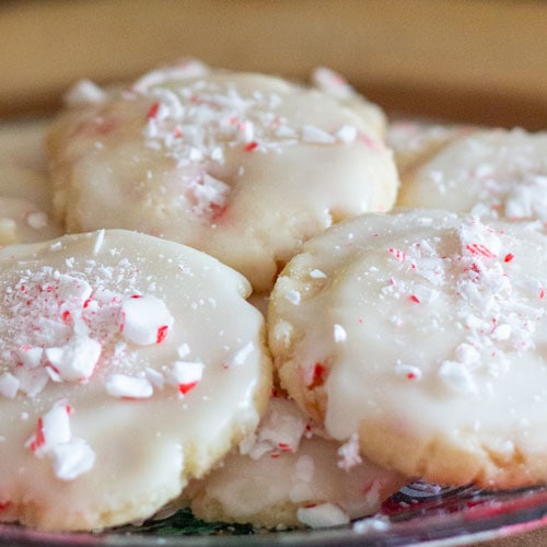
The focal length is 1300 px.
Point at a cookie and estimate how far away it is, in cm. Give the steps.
Pixel: (219, 163)
Opposite edges: (48, 153), (396, 173)
Span in the image = √((396 - 48)² + (173 - 153)²) = 349 px
Real span ≈ 6.1 cm
Depth = focal length · real span / span in the image = 1300 · 6.1 / 349 = 22.7 cm
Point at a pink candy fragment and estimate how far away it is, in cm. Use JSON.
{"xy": [144, 319], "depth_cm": 19.3}
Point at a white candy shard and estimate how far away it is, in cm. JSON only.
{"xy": [74, 359], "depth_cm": 18.7}
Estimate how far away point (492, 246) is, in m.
0.205
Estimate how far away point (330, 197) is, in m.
0.220
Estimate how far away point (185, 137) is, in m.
0.233
